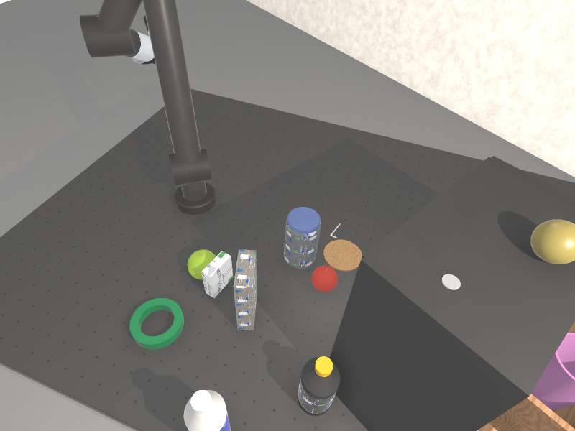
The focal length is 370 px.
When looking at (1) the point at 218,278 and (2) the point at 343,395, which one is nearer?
(2) the point at 343,395

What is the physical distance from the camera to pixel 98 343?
0.793m

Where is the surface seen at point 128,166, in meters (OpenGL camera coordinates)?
(-0.523, 0.162, -1.208)

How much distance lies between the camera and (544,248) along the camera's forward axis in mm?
456

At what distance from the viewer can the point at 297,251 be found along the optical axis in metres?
0.902

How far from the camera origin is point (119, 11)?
0.806m

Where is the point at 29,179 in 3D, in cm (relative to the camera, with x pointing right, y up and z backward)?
(-150.8, 21.2, -215.3)

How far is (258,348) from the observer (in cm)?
80.3

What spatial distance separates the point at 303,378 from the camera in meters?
0.650

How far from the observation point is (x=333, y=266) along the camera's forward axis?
96.3cm

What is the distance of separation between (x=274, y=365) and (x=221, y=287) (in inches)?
8.81

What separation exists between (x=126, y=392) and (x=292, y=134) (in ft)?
3.240

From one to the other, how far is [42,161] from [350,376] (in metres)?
2.376

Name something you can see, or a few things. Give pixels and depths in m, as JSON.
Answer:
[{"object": "jar", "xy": [301, 237], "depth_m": 0.862}, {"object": "box", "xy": [217, 274], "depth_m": 0.841}, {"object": "ball", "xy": [554, 241], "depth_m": 0.446}]

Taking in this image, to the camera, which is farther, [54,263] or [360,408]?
[54,263]

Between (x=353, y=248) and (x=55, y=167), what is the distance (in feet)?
6.709

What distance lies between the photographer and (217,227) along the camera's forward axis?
104.1cm

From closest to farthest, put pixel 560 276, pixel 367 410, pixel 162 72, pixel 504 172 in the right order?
pixel 560 276 < pixel 504 172 < pixel 367 410 < pixel 162 72
